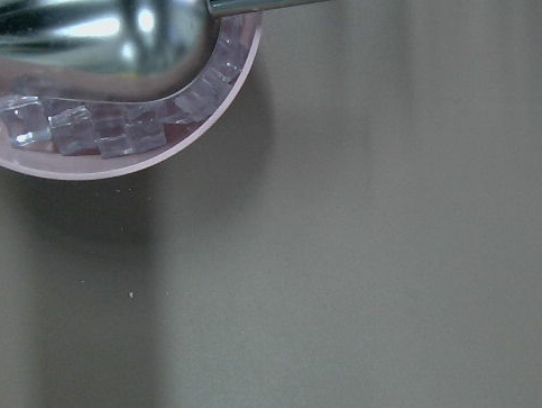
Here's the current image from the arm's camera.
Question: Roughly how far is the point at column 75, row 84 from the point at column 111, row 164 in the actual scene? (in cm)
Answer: 4.7cm

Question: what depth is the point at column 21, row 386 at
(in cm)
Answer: 37.7cm

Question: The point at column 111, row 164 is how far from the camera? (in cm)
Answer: 30.4cm

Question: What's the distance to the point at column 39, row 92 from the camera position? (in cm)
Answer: 30.4cm

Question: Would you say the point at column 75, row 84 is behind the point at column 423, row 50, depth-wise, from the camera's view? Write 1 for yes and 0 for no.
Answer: 0

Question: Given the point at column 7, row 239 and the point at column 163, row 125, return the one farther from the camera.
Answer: the point at column 7, row 239

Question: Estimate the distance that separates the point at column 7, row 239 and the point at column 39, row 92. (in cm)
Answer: 12.5cm

